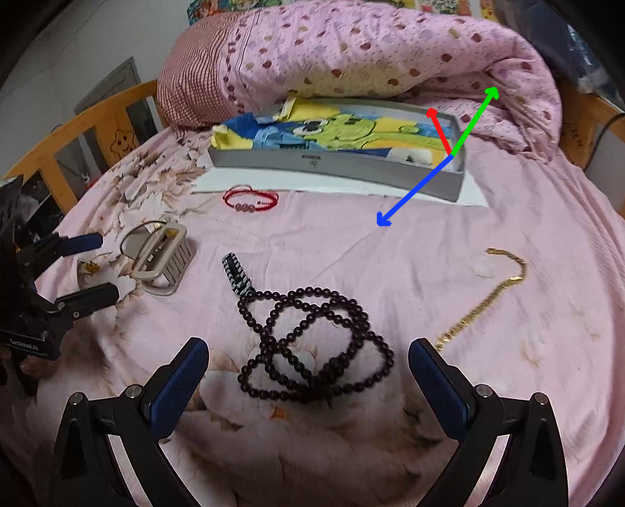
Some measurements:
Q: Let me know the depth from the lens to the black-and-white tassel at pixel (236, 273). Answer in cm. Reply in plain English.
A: From the lens, the black-and-white tassel at pixel (236, 273) is about 18.0 cm away.
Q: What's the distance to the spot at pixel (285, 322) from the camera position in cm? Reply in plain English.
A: The distance between the camera and the spot at pixel (285, 322) comes out to 15.0 cm.
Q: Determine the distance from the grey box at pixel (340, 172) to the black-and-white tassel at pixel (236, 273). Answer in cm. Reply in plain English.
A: The Euclidean distance from the grey box at pixel (340, 172) to the black-and-white tassel at pixel (236, 273) measures 15.7 cm.
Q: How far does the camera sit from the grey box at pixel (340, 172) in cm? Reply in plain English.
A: The scene depth at the grey box at pixel (340, 172) is 24.5 cm.
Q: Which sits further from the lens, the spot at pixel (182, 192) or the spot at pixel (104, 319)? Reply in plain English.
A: In terms of distance to the camera, between the spot at pixel (104, 319) and the spot at pixel (182, 192) the larger belongs to the spot at pixel (182, 192).
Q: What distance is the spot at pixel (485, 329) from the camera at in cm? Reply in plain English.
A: The distance between the camera and the spot at pixel (485, 329) comes out to 12.0 cm.
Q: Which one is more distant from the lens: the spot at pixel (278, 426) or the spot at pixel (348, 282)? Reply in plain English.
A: Of the spot at pixel (278, 426) and the spot at pixel (348, 282), the more remote from the camera is the spot at pixel (348, 282).
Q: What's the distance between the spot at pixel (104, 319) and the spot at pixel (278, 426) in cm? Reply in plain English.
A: As the crow flies, the spot at pixel (104, 319) to the spot at pixel (278, 426) is 18.5 cm.
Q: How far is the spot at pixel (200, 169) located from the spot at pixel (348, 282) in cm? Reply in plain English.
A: The actual distance between the spot at pixel (200, 169) and the spot at pixel (348, 282) is close to 31.1 cm.
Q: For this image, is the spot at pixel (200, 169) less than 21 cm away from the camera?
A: no
